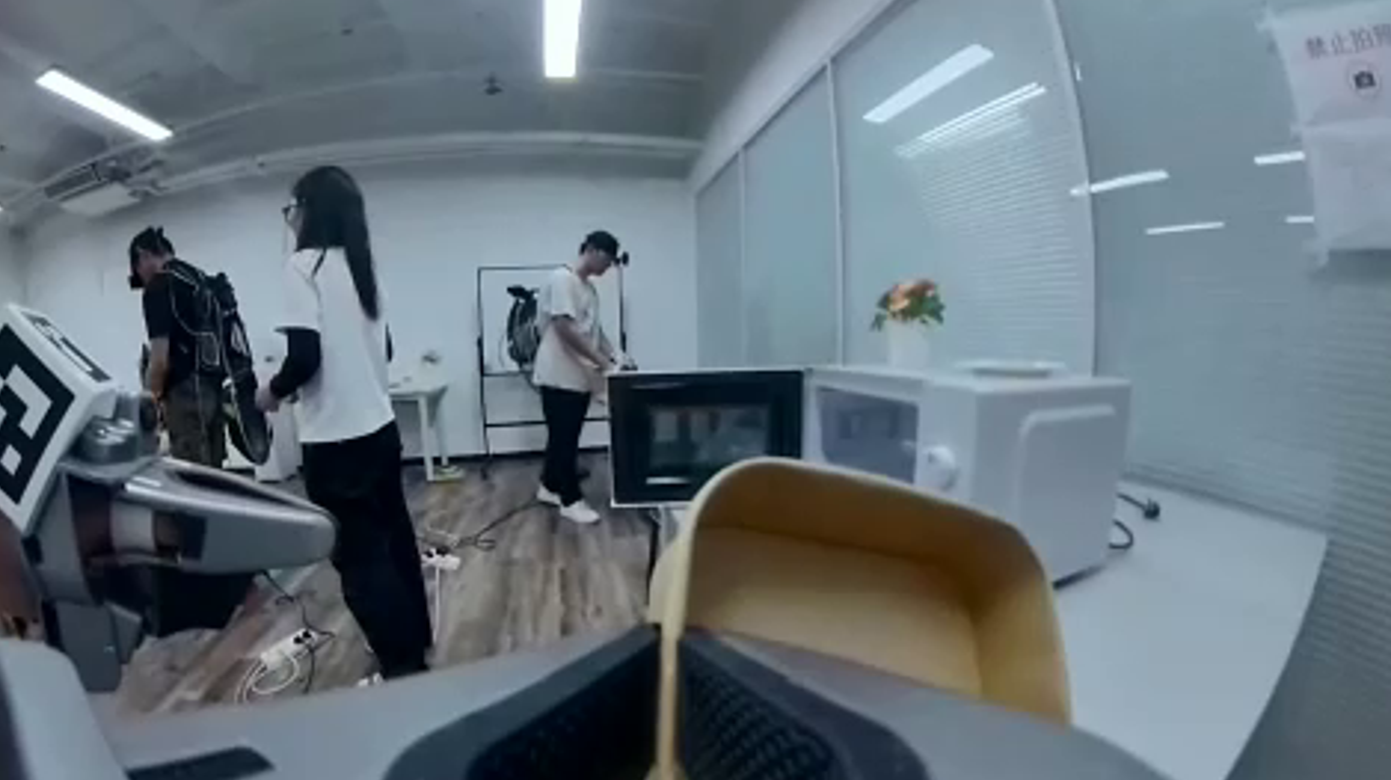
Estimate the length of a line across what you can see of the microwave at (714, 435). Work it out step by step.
Real size ~ 34.1 cm
Opposite edges: (612, 439), (802, 433)
Apparent size = sqrt((802 - 612)**2 + (439 - 433)**2) = 190 px
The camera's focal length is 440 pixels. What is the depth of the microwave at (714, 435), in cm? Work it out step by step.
Distance from the camera = focal length * real size / apparent size = 440 * 34.1 / 190 = 79.0 cm
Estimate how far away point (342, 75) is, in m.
2.62
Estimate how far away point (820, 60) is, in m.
1.80
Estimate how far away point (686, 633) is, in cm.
10.4
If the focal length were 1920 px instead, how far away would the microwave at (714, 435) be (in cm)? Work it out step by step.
Distance from the camera = focal length * real size / apparent size = 1920 * 34.1 / 190 = 344.6 cm
